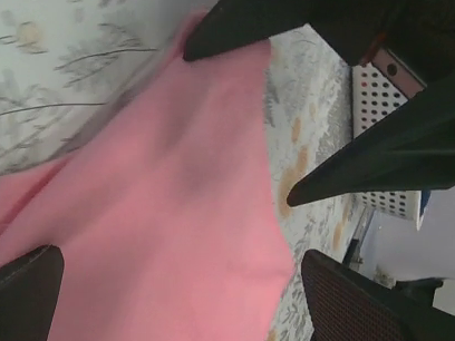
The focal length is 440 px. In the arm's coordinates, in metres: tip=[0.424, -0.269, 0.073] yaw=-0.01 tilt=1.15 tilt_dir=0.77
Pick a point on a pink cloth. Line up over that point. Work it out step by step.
Pink cloth: pixel (157, 213)
Where the gripper would land: (94, 239)
Offset right in the picture ≈ 0.039 m
Offset up in the picture ≈ 0.004 m
Picture right, in the arm's axes = (cos(yaw), sin(yaw)) = (cos(-0.01), sin(-0.01)) = (1.000, -0.010)
Picture up, in the arm's axes = (-sin(yaw), cos(yaw)) = (0.010, 1.000)
Move = offset right × picture right + offset up × picture up = 0.039 × (1.000, -0.010) + 0.004 × (0.010, 1.000) = (0.039, 0.004) m
Target = tip + move = (0.424, -0.269) + (0.039, 0.004) = (0.463, -0.265) m
Length of the move = √(0.039² + 0.004²) = 0.039 m
Lined up before the move (within 0.02 m)? 0.039 ≥ 0.02, so no
